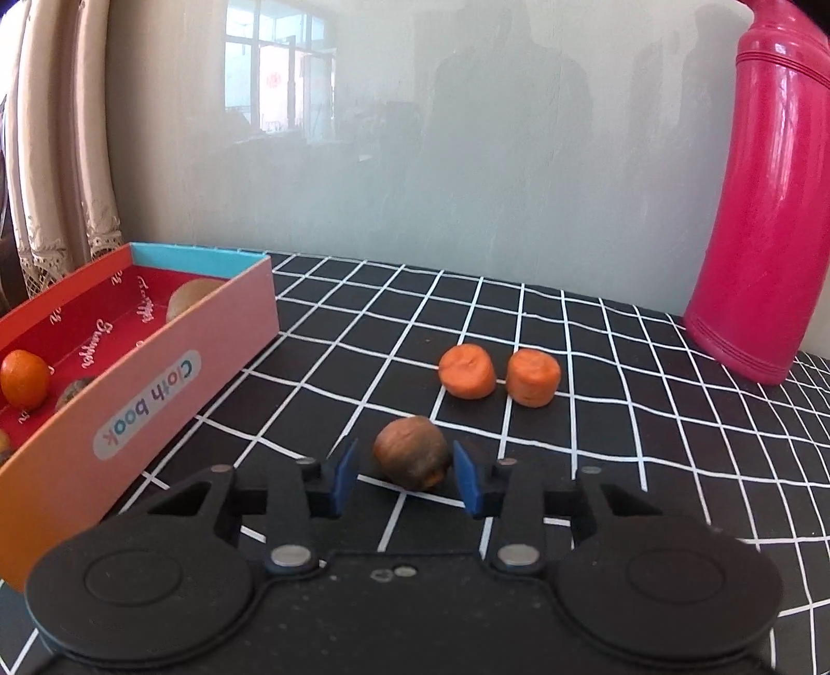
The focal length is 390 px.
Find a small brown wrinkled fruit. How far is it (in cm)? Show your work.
Location: (413, 460)
Endpoints: (389, 423), (436, 485)
Size in pixels = sqrt((436 - 389)^2 + (485 - 423)^2) = 78 px
True size ≈ 3.2 cm
Depth = focal length * true size / size in pixels = 390 * 3.2 / 78 = 16.0 cm
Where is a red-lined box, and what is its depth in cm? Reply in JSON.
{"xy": [156, 385], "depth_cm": 15.7}
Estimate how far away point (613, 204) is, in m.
0.324
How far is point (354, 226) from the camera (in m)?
0.418
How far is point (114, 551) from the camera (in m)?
0.046
